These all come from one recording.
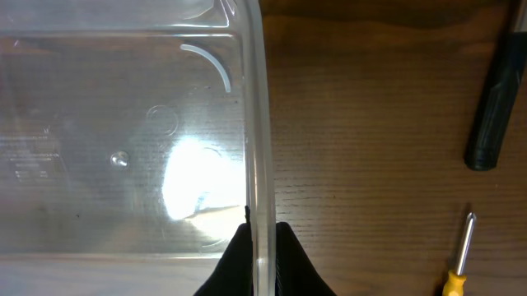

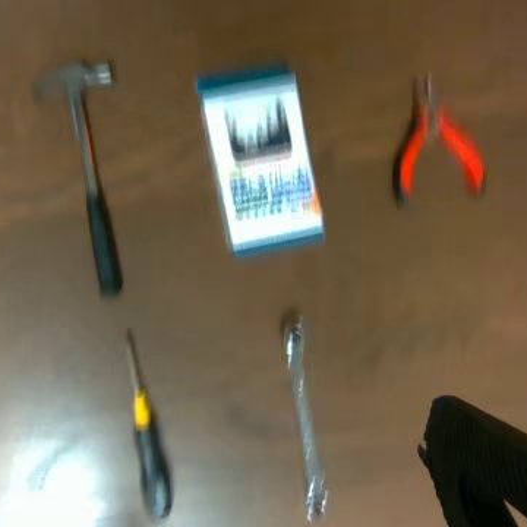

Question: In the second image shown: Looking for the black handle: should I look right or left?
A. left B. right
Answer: A

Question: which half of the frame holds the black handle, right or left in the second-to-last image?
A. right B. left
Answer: A

